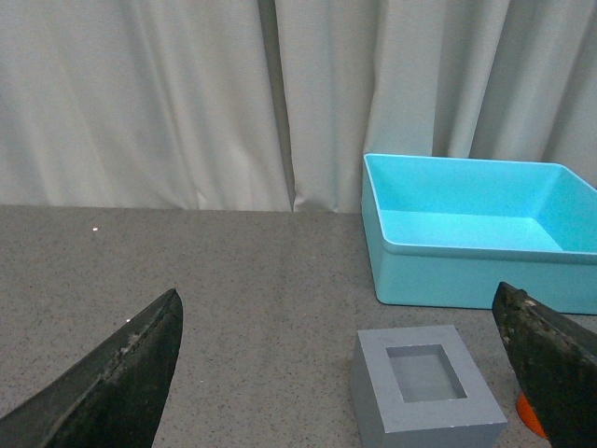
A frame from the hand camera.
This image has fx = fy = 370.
please estimate depth for the spot at pixel (211, 135)
Use inches. Looking through the camera, the spot at pixel (211, 135) is about 22.9 inches away.
please estimate depth for the spot at pixel (595, 160)
Use inches. Looking through the camera, the spot at pixel (595, 160) is about 23.4 inches away.
please estimate depth for the spot at pixel (299, 368)
Use inches. Looking through the camera, the spot at pixel (299, 368) is about 15.2 inches away.
please estimate depth for the spot at pixel (146, 35)
Use inches. Looking through the camera, the spot at pixel (146, 35) is about 19.9 inches away.
please estimate depth for the spot at pixel (58, 369)
Use inches. Looking through the camera, the spot at pixel (58, 369) is about 14.9 inches away.
